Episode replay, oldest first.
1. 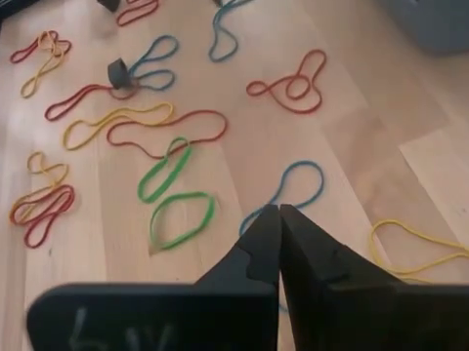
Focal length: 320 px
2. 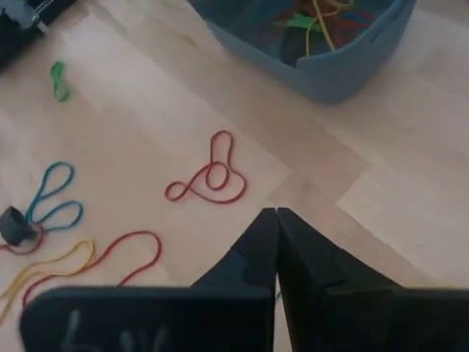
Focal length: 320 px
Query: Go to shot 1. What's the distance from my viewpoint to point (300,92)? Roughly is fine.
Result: 31 centimeters
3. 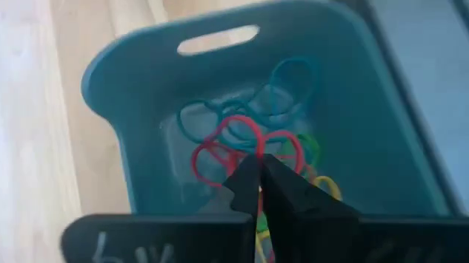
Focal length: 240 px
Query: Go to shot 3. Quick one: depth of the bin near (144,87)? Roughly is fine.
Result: 14 centimeters
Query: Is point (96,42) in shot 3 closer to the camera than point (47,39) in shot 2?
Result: Yes
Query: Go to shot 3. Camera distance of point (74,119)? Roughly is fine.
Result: 18 centimeters
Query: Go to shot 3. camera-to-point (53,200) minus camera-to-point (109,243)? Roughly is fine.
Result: 13 centimeters
